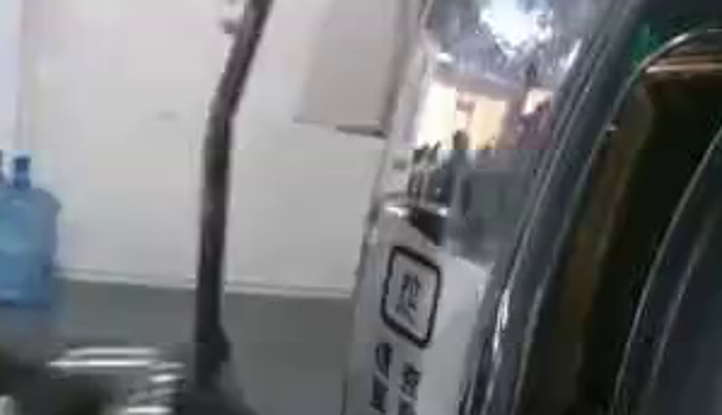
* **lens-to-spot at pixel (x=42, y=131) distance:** 3.01 m
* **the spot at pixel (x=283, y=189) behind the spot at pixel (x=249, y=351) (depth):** 0.95 m
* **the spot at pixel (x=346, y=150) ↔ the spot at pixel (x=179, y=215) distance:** 0.74 m
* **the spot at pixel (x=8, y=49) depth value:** 2.92 m
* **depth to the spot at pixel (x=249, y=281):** 3.23 m
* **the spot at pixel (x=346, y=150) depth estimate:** 3.30 m
